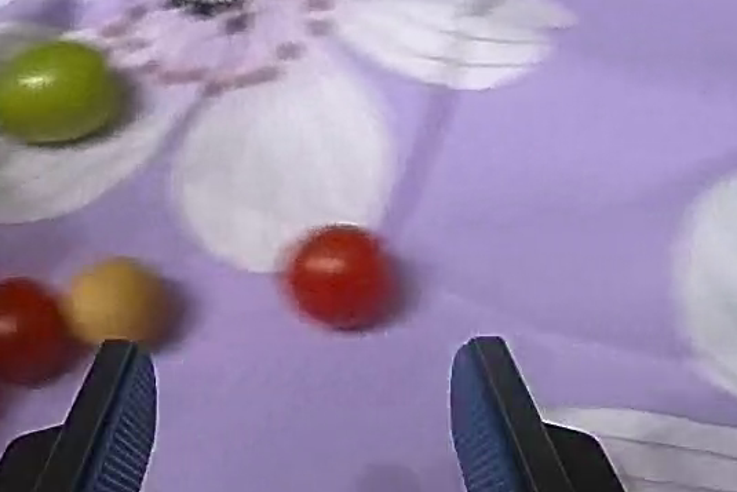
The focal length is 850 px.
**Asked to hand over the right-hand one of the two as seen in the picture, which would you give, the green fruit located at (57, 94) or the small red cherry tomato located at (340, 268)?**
the small red cherry tomato

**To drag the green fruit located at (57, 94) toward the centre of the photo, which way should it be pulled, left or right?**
right

